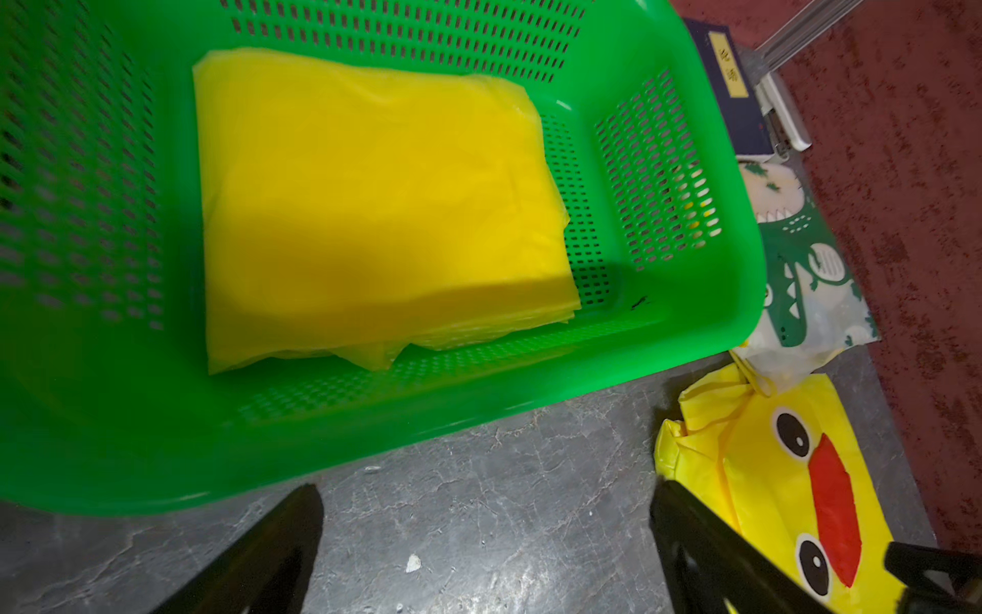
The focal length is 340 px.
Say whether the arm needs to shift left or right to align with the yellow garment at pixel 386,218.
left

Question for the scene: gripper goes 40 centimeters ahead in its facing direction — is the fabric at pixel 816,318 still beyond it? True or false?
false

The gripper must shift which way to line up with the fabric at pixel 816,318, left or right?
right

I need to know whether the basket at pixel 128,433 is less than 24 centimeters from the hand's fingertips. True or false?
true

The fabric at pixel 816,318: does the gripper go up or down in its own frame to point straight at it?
down

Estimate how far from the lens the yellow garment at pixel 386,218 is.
approx. 20.7 centimeters

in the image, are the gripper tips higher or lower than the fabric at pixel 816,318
lower

